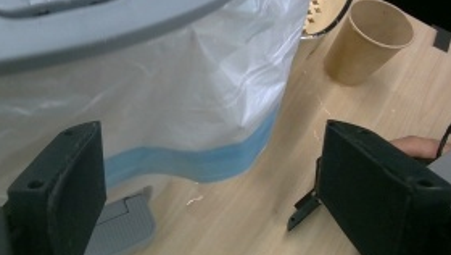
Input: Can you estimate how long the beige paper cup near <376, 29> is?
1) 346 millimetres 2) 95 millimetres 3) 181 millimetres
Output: 2
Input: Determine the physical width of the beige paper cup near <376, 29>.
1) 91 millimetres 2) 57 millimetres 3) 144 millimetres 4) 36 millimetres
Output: 2
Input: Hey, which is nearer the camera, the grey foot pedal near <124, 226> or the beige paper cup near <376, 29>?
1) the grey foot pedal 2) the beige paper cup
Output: 1
